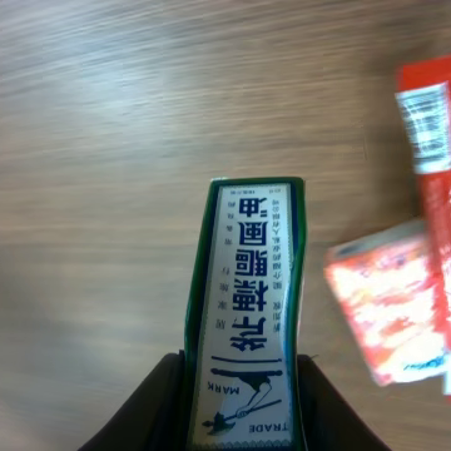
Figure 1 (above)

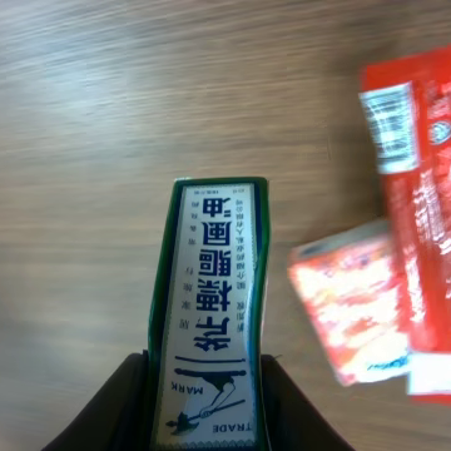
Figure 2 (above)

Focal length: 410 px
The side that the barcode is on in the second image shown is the right.
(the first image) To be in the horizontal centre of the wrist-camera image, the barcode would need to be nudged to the left.
